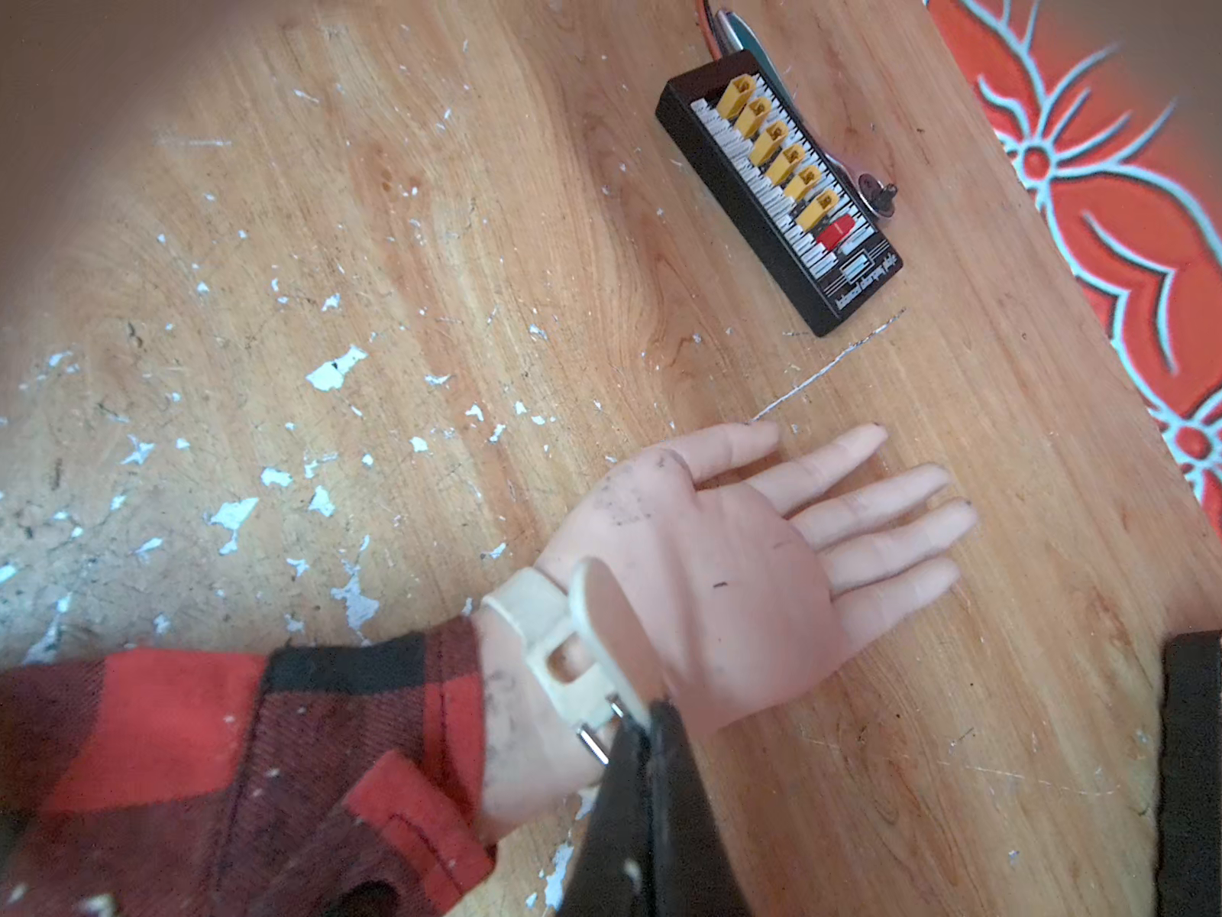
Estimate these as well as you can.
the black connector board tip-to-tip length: 14.4 centimeters
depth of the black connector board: 26.9 centimeters
